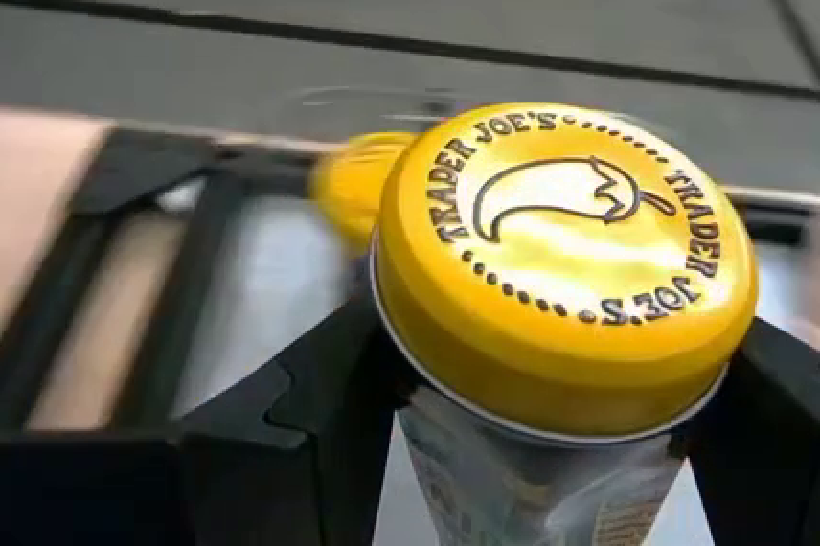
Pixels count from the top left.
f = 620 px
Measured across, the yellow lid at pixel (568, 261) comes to 4.7 centimetres.
